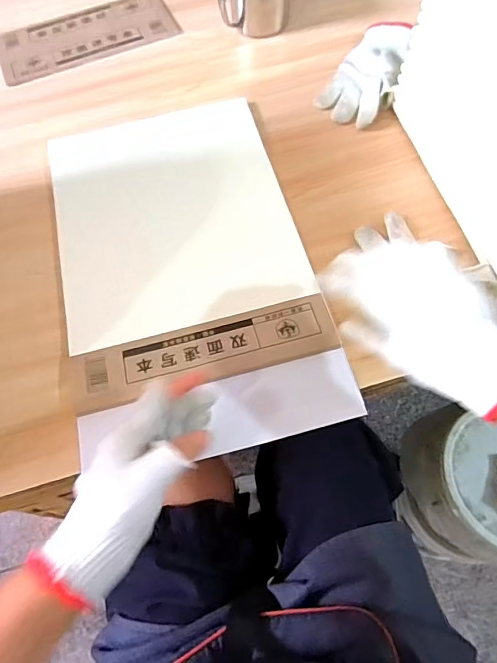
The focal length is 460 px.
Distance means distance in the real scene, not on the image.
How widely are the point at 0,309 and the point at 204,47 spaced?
0.471 meters

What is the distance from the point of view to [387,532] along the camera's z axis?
1.627 feet

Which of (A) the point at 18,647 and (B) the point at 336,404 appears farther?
(B) the point at 336,404

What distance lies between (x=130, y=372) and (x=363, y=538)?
11.67 inches

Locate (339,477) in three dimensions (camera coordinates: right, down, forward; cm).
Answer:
(10.2, 16.2, 51.3)

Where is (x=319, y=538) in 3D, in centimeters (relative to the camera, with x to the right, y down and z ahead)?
(7.7, 22.3, 49.6)

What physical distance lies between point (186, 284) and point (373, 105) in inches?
13.41

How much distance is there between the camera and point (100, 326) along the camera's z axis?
466 millimetres

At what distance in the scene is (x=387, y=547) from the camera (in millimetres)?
486

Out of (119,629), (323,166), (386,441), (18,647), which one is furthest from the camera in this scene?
(386,441)

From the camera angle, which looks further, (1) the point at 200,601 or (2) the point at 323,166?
(2) the point at 323,166

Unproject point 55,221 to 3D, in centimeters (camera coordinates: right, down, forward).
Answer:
(-22.5, -12.9, 53.8)

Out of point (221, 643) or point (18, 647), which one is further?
point (221, 643)

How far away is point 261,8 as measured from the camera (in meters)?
0.652

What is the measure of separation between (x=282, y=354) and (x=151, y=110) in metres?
0.411

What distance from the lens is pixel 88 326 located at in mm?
466

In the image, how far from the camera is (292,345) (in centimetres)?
45.2

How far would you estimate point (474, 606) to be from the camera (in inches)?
41.51

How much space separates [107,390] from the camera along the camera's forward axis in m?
0.439

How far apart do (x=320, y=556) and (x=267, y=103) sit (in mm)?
552

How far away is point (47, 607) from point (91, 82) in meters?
0.647

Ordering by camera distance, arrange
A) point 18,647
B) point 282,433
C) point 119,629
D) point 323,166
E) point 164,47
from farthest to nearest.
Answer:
1. point 164,47
2. point 323,166
3. point 119,629
4. point 282,433
5. point 18,647

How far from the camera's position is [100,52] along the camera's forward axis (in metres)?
0.678
